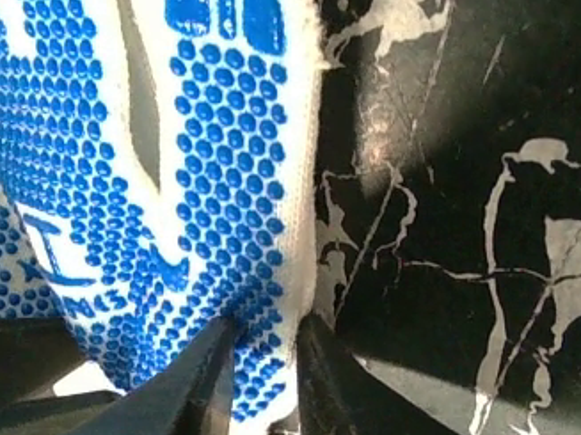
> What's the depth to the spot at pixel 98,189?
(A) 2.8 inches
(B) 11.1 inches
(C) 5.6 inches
(C) 5.6 inches
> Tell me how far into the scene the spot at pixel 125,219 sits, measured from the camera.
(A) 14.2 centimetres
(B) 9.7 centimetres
(A) 14.2 centimetres
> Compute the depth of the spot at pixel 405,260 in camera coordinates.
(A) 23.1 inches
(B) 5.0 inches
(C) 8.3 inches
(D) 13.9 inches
(B) 5.0 inches
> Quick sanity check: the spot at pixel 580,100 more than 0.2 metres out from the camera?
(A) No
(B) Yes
(A) No
